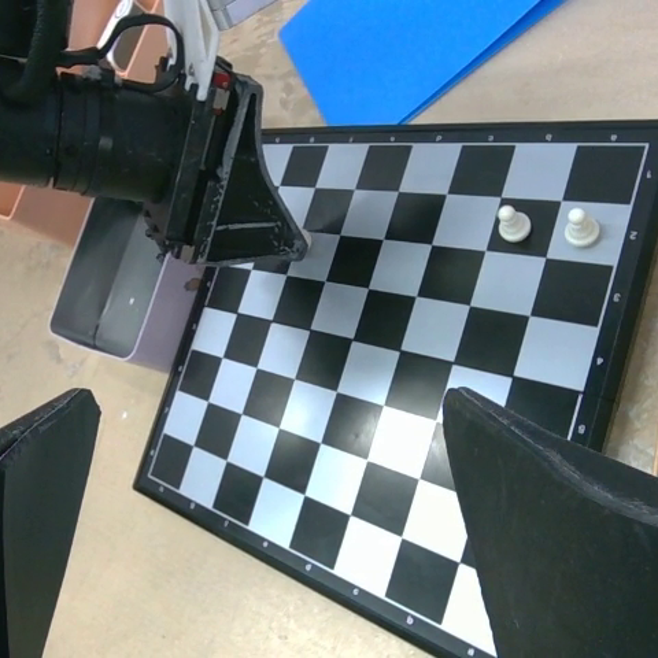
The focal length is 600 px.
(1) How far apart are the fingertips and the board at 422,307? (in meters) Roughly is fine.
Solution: 0.21 m from the fingertips.
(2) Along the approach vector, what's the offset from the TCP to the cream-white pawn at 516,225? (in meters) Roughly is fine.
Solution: The cream-white pawn at 516,225: 0.16 m.
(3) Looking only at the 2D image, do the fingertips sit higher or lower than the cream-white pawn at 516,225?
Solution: In the 2D image, the fingertips appear lower than the cream-white pawn at 516,225.
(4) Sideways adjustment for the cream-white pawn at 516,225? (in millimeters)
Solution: Probably 127 mm to the right.
